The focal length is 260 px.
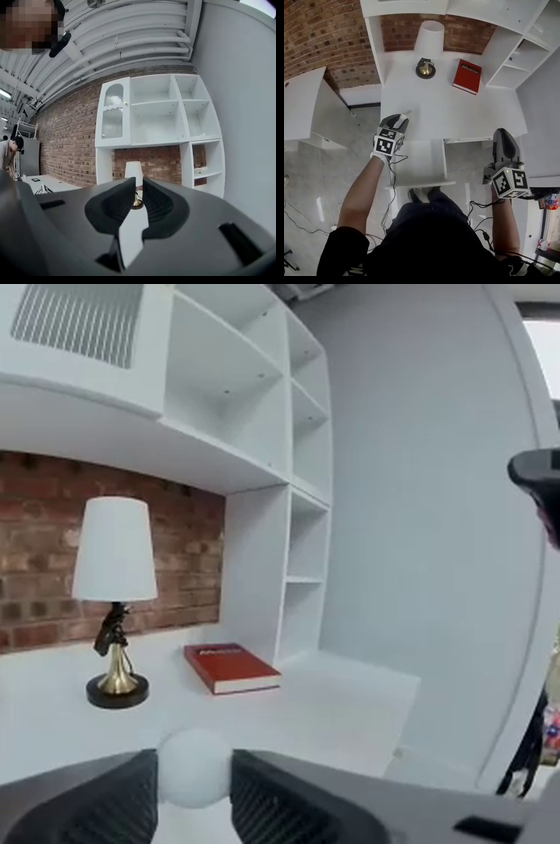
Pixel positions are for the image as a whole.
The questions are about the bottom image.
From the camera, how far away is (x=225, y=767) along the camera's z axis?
0.09 metres

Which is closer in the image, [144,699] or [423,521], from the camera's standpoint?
[144,699]

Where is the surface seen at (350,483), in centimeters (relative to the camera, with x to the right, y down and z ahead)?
(33.5, -37.9, 130.4)

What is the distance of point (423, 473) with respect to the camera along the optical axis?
114.1 centimetres

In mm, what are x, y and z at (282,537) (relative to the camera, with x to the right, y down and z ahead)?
(6, -71, 743)

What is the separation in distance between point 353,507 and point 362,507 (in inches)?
1.60

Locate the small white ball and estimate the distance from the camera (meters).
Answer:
(195, 767), 0.081 meters

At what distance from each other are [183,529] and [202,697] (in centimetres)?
53.2

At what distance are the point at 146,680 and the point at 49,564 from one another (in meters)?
0.36

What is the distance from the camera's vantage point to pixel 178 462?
573 mm

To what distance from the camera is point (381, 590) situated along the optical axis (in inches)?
46.56

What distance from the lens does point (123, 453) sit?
490 millimetres

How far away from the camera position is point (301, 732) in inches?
16.65

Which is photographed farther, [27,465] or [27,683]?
[27,465]

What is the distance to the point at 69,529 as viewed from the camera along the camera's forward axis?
0.51 m

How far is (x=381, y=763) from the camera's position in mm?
364

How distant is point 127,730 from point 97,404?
0.52 m

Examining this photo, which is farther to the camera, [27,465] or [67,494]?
[67,494]
